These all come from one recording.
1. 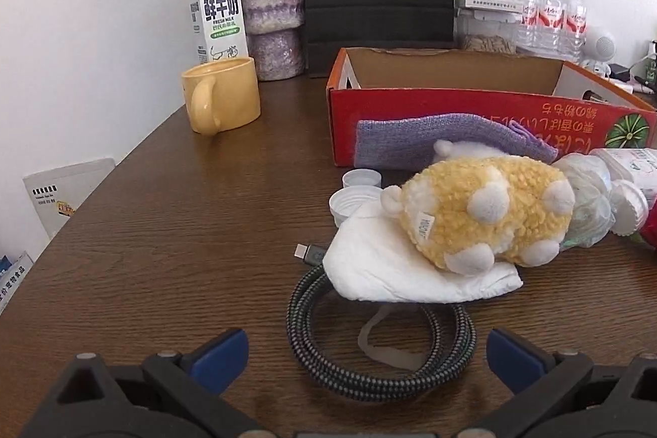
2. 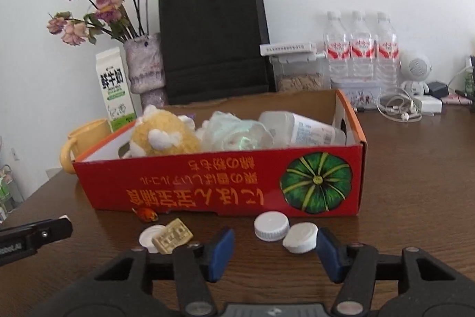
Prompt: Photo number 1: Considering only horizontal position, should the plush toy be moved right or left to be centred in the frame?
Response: left

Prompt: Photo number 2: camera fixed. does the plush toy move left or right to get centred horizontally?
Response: right

